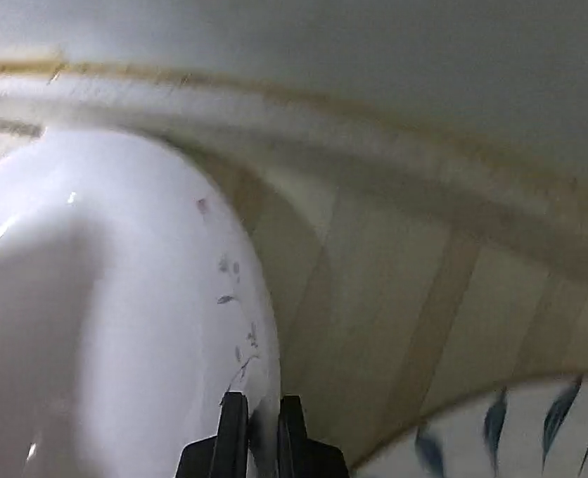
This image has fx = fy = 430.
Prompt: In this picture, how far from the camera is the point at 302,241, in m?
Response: 0.157 metres.

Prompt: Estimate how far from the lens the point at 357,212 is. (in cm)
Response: Maybe 15.5 centimetres.

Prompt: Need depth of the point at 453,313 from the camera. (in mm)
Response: 140 millimetres from the camera.

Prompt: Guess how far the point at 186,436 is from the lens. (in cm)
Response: 13.4 centimetres.

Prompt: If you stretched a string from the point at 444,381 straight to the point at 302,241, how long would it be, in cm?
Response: Estimated: 7.0 centimetres.

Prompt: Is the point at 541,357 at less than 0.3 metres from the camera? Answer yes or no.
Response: Yes.

